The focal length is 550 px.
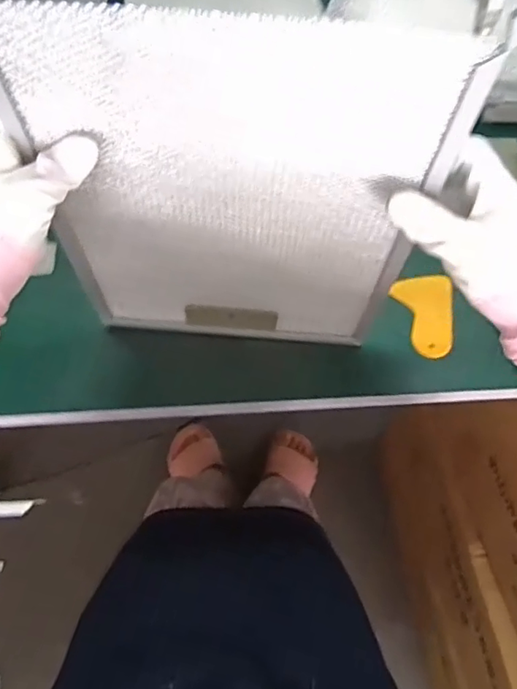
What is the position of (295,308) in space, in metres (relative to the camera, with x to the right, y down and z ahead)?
(0.034, -0.034, 0.504)

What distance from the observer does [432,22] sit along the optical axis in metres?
0.636

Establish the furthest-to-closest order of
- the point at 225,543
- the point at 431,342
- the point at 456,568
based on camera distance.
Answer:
the point at 456,568 → the point at 225,543 → the point at 431,342

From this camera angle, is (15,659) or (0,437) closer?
(15,659)

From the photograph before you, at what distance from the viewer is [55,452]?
4.723 ft

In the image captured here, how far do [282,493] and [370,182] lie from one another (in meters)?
0.486

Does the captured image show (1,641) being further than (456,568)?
Yes

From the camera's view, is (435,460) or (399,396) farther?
(435,460)

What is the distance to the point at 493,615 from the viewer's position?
772 millimetres

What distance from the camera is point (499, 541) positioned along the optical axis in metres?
0.767

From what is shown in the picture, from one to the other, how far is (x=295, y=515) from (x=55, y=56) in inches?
22.25

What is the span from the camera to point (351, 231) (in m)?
0.377

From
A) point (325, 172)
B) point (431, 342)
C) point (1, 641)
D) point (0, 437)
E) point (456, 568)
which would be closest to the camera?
point (325, 172)

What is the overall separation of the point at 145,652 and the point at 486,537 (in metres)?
0.475

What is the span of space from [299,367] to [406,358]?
0.107 meters

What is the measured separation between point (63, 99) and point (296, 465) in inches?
40.34

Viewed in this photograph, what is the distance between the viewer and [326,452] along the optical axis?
133.0cm

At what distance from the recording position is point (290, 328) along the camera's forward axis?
0.521 m

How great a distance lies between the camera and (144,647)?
1.927ft

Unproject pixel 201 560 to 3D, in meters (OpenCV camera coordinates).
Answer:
(-0.062, 0.236, 0.644)

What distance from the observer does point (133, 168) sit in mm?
332

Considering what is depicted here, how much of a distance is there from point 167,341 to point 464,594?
0.604 meters

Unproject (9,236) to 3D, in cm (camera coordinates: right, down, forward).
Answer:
(-13.5, -5.9, 29.8)
